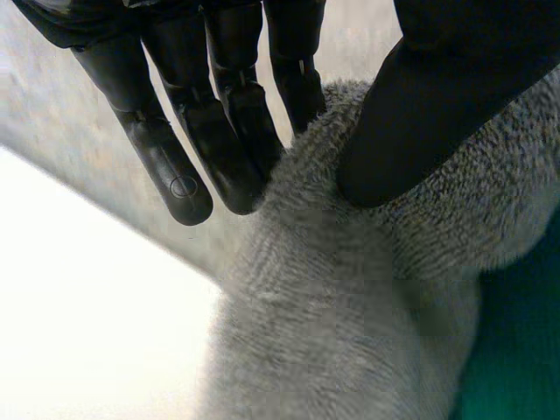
The spot at pixel (x=127, y=200) has a depth from the camera of 54.2 centimetres.
The spot at pixel (x=374, y=16) lies at roughly 48.1 centimetres from the camera.
From the lens, the spot at pixel (x=60, y=150) is about 53.9 centimetres away.
Seen from the camera, the spot at pixel (x=129, y=400) lies at a depth of 48.0 centimetres.
The straight-line distance between the spot at pixel (x=77, y=154) and the spot at pixel (x=129, y=400) is 37.7 centimetres.
The spot at pixel (x=219, y=210) sits 53.5 centimetres from the camera.
In the real scene, the spot at pixel (x=57, y=339) and the spot at pixel (x=60, y=150) are separated by 28.6 centimetres, point to point.
The spot at pixel (x=57, y=339) lies at roughly 48.3 centimetres from the camera.
